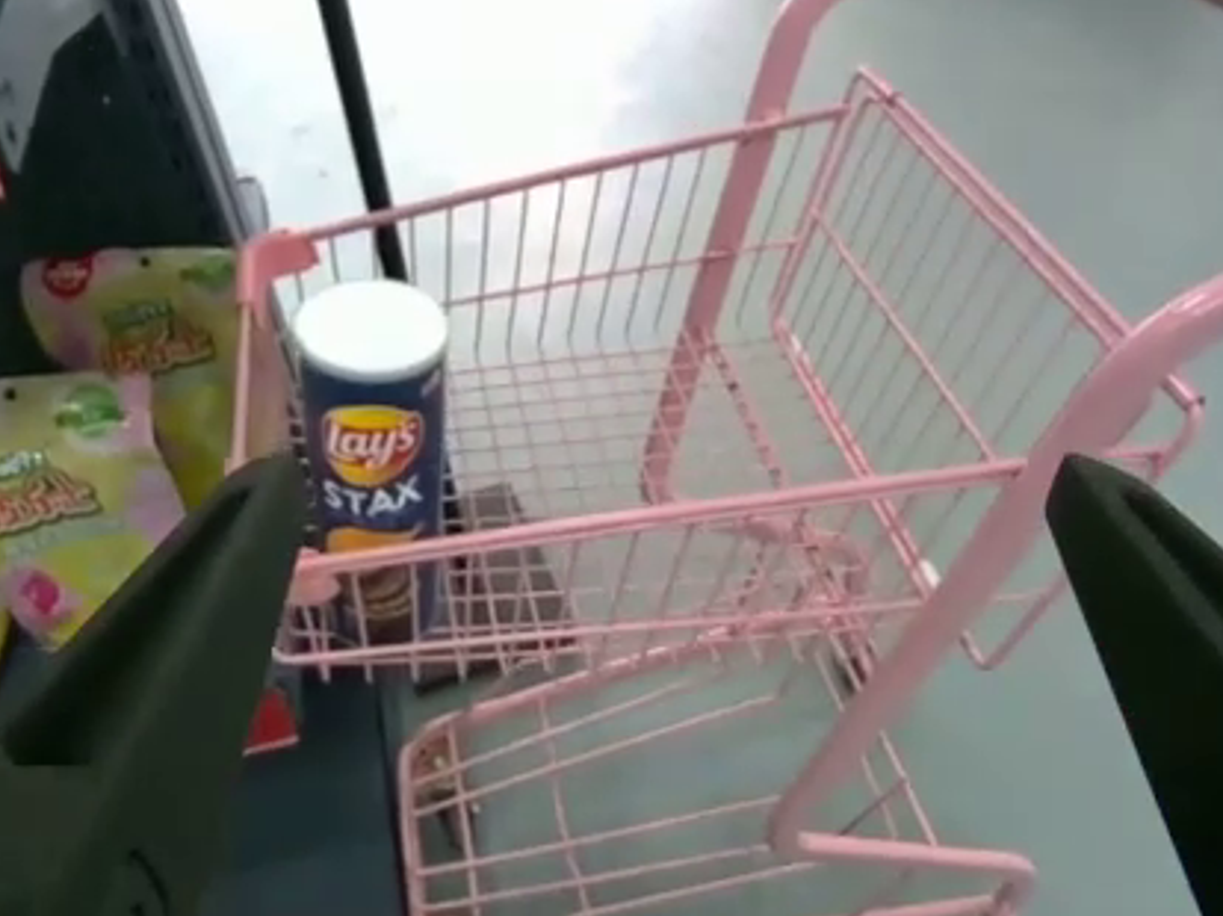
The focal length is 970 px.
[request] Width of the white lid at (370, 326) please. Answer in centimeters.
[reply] 6.7
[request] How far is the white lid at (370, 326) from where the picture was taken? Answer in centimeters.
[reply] 42.6
